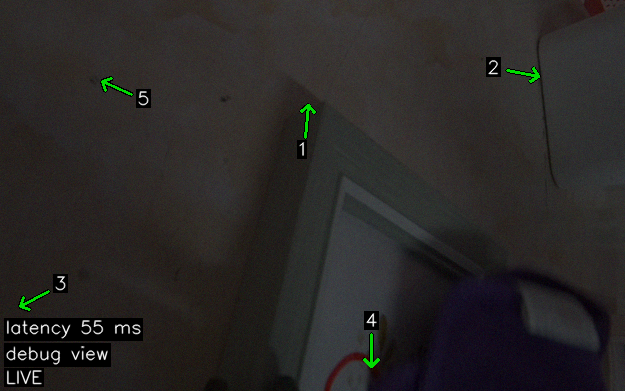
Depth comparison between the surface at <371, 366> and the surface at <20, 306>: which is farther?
the surface at <371, 366>
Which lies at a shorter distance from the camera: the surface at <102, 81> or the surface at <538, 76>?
the surface at <102, 81>
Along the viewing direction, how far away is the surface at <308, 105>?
about 5.4 inches
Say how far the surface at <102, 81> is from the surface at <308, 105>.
about 3.0 inches
